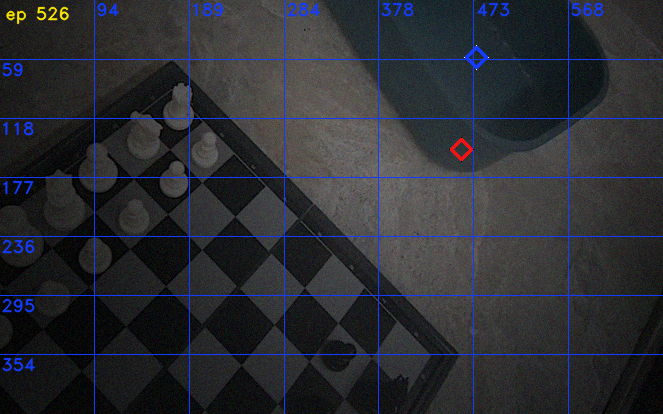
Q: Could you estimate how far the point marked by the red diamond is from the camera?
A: The point marked by the red diamond sits about 390 mm away.
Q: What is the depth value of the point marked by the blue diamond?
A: Estimated at 472 mm.
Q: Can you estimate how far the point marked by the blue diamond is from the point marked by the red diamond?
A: About 121 mm.
